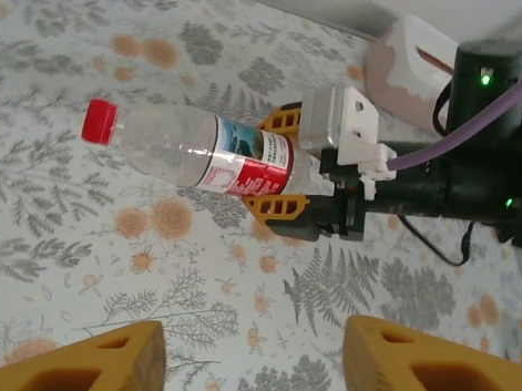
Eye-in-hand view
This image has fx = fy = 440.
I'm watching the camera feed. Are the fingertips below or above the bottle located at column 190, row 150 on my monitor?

Below

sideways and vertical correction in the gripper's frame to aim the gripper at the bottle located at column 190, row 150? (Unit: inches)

Left: 1.7 inches and down: 1.6 inches

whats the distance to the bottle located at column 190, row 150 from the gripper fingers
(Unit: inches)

About 8.7 inches

